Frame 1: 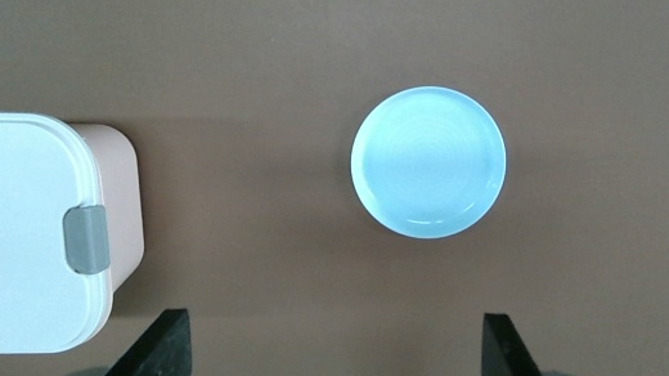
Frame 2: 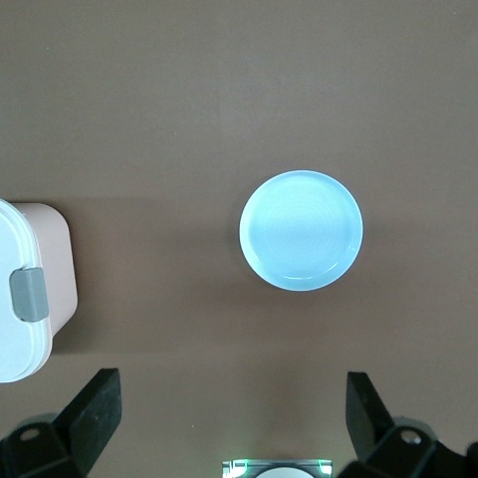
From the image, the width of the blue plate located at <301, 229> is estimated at 18.4cm.
